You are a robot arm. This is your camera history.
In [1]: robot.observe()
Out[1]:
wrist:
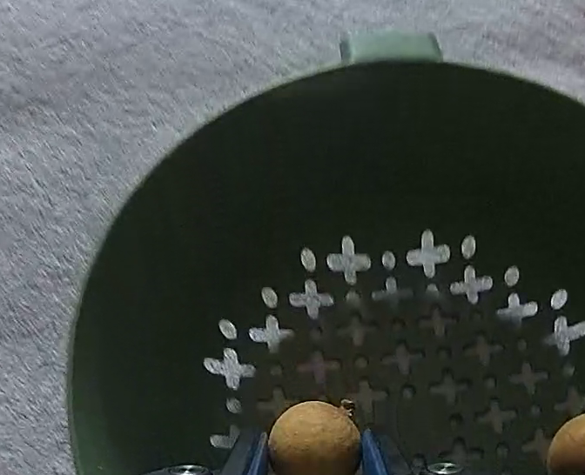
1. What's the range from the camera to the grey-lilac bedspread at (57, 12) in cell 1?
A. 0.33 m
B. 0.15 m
A
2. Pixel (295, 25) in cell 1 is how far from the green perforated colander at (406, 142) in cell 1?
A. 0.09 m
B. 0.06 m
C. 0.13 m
C
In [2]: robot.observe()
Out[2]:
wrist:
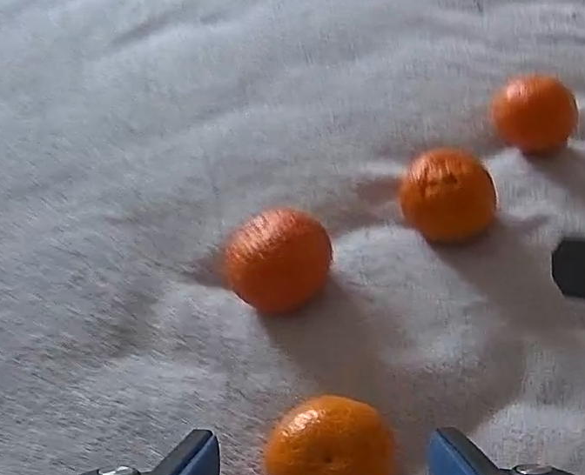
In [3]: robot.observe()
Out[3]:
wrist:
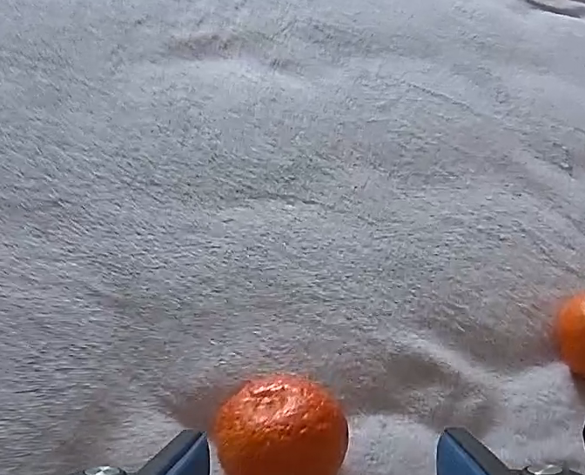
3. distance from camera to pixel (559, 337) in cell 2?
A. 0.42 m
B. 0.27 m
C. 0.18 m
B
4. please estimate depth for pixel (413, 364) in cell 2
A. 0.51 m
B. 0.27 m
B
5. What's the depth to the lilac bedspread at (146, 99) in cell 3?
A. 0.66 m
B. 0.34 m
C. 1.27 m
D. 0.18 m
B
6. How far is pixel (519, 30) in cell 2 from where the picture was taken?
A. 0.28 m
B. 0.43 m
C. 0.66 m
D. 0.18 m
B
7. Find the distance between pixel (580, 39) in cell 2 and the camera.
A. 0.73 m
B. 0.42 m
B
